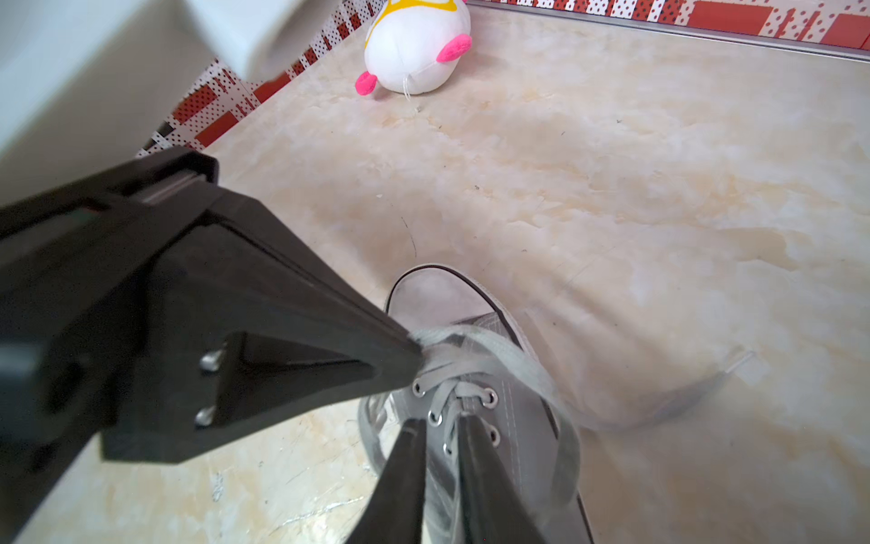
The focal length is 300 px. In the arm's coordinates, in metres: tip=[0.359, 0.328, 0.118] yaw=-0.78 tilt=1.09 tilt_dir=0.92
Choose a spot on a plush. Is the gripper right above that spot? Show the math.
Plush: at (418, 38)
Spot straight below the gripper: (479, 466)
Gap right in the picture ≈ -0.030 m
Gap up in the picture ≈ 0.347 m
Picture right, in the arm's axes = (cos(yaw), sin(yaw)) = (cos(-0.78), sin(-0.78)) = (0.711, -0.703)
Picture up, in the arm's axes = (-sin(yaw), cos(yaw)) = (0.703, 0.711)
Move = gap right × picture right + gap up × picture up = -0.030 × (0.711, -0.703) + 0.347 × (0.703, 0.711) = (0.223, 0.268) m
Target = tip + move = (0.359, 0.328) + (0.223, 0.268) = (0.582, 0.596) m
Distance to move = √(0.223² + 0.268²) = 0.349 m
Lined up (within 0.02 m)? 0.349 ≥ 0.02, so no
